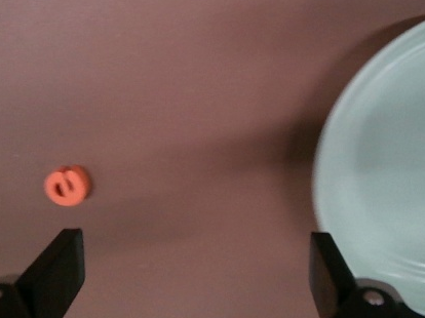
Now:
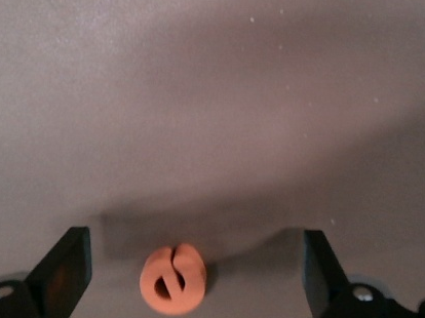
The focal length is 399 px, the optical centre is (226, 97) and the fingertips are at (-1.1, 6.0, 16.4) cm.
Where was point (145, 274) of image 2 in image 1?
[48, 180]
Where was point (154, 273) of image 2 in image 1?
[54, 179]
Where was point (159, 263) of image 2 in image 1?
[57, 174]
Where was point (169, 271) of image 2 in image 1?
[63, 180]
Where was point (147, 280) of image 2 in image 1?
[49, 183]
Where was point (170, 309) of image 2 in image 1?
[64, 202]
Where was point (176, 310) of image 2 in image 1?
[68, 203]
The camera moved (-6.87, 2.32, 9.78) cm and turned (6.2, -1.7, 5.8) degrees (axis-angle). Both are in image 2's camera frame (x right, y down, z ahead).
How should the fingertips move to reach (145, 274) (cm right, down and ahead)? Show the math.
In image 1: (48, 180)
Lens distortion: small
Without the rotation = (48, 180) rotated by (-6.2, 1.7, -5.8) degrees = (68, 242)
Parallax in x = 68 - 145 = -77 px
Pixels from centre = 68 - 226 = -158 px
Depth = (focal length × move right - pixels from centre × move ahead) / parallax = (399 × (-6.87) - (-158) × 9.78) / (-77) = (-2741.13 - (-1545.24)) / (-77) = -1195.89 / (-77) = 15.5 cm
Right of the camera = (x - centre x) × depth / focal length = (145 - 226) × 15.5 / 399 = -3.1 cm
Down from the camera = (y - centre y) × depth / focal length = (274 - 97) × 15.5 / 399 = 6.9 cm
From the fingertips = (right, down, depth) - fingertips = (-3.1, 6.9, 15.5) - (-1.1, 6.0, 16.4) = (-2.0, 0.9, -0.9) cm
Between the fingers? maybe
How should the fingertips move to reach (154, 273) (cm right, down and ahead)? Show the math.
In image 1: (54, 179)
Lens distortion: small
Without the rotation = (54, 179) rotated by (-6.2, 1.7, -5.8) degrees = (74, 241)
Parallax in x = 74 - 154 = -80 px
Pixels from centre = 74 - 226 = -152 px
Depth = (focal length × move right - pixels from centre × move ahead) / parallax = (399 × (-6.87) - (-152) × 9.78) / (-80) = (-2741.13 - (-1486.56)) / (-80) = -1254.57 / (-80) = 15.7 cm
Right of the camera = (x - centre x) × depth / focal length = (154 - 226) × 15.7 / 399 = -2.8 cm
Down from the camera = (y - centre y) × depth / focal length = (273 - 97) × 15.7 / 399 = 6.9 cm
From the fingertips = (right, down, depth) - fingertips = (-2.8, 6.9, 15.7) - (-1.1, 6.0, 16.4) = (-1.7, 0.9, -0.7) cm
Between the fingers? yes
